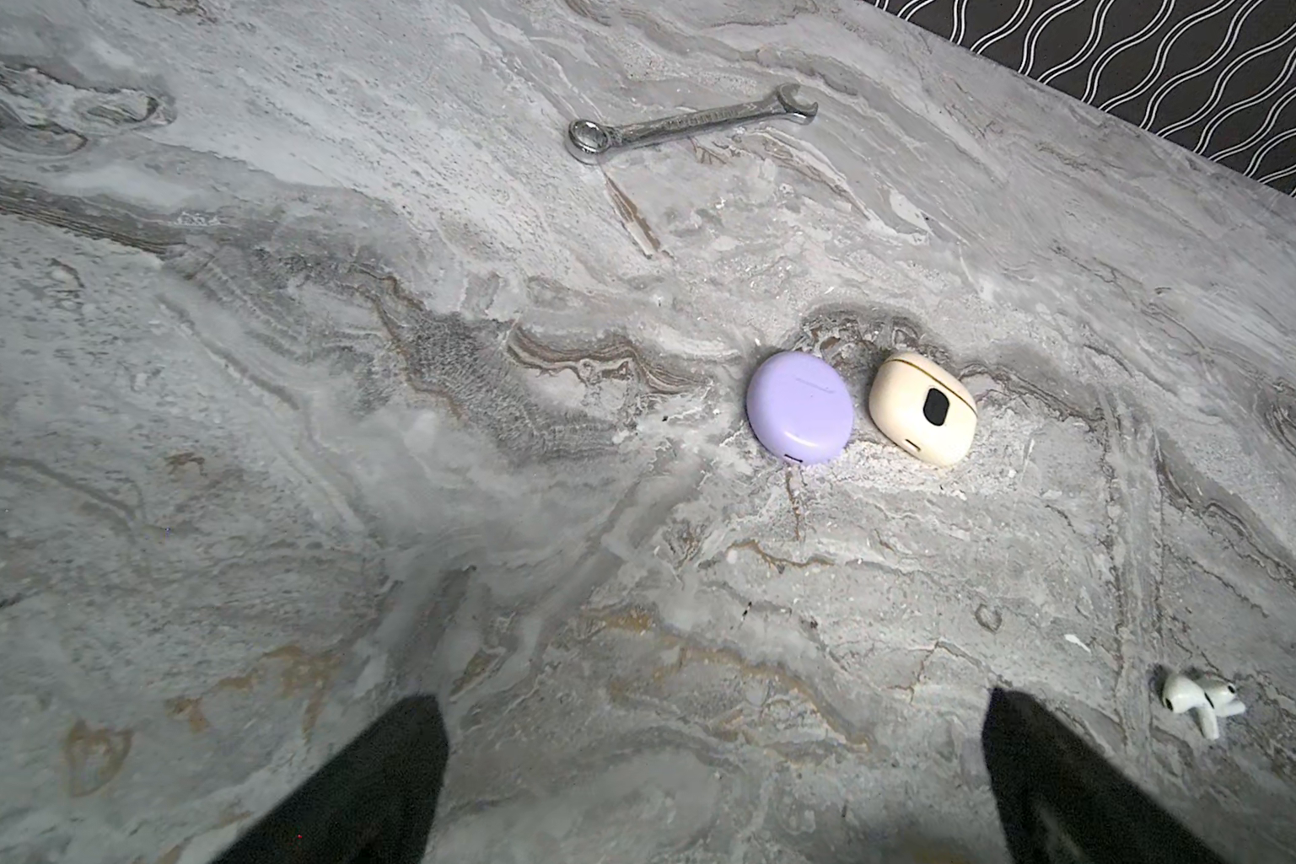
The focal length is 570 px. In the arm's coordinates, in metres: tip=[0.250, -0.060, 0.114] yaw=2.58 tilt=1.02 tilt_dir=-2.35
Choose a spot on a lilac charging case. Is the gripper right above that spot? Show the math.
Lilac charging case: at (798, 401)
Going straight down, the gripper lands at: (604, 742)
Gap right in the picture ≈ 0.069 m
Gap up in the picture ≈ 0.120 m
Picture right, in the arm's axes = (cos(yaw), sin(yaw)) = (cos(2.58), sin(2.58)) = (-0.846, 0.533)
Picture up, in the arm's axes = (-sin(yaw), cos(yaw)) = (-0.533, -0.846)
Move = gap right × picture right + gap up × picture up = 0.069 × (-0.846, 0.533) + 0.120 × (-0.533, -0.846) = (-0.122, -0.065) m
Target = tip + move = (0.250, -0.060) + (-0.122, -0.065) = (0.128, -0.125) m
Length of the move = √((-0.122)² + (-0.065)²) = 0.138 m
Lined up (within 0.02 m)? 0.138 ≥ 0.02, so no
